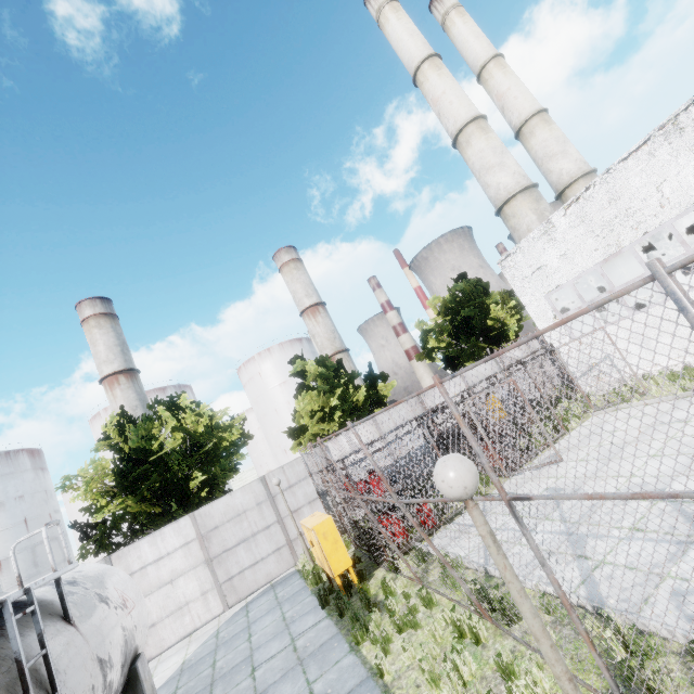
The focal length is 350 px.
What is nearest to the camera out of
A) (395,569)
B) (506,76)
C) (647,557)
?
(647,557)

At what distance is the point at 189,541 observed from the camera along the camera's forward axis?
1322 centimetres

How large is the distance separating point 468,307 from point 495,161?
32.0ft

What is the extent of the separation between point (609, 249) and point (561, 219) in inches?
91.9

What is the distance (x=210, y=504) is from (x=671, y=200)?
65.1 ft

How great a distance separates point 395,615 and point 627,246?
48.5 feet

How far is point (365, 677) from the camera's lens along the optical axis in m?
6.09

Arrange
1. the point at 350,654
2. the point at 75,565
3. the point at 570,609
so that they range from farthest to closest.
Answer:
the point at 350,654, the point at 75,565, the point at 570,609

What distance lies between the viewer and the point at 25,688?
3.90 metres

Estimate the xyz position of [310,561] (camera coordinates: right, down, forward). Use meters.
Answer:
(-1.31, 7.72, 12.51)

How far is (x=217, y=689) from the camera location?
8070 millimetres

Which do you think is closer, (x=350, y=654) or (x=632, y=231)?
(x=350, y=654)

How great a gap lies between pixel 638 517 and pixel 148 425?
1796 cm

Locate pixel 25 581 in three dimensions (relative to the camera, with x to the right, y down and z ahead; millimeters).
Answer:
(-67987, 49643, 73375)

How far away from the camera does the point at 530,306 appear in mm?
17500

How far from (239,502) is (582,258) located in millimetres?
17495

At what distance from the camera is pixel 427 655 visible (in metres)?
5.29

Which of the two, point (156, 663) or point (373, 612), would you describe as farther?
point (156, 663)

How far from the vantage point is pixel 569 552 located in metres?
6.60

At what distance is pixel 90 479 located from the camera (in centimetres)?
1548

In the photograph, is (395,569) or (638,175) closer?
(395,569)

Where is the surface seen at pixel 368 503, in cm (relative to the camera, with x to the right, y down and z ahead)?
(65, 481, 1066)

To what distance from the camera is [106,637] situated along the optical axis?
241 inches
